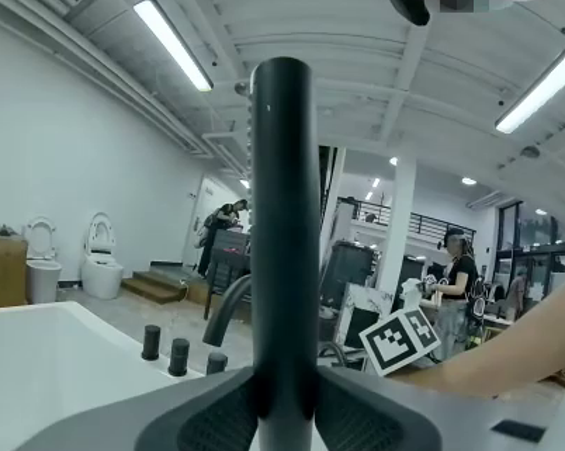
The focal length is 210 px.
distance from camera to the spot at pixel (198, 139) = 342 cm
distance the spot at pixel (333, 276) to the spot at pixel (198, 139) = 306 cm
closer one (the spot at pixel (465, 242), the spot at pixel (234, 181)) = The spot at pixel (465, 242)
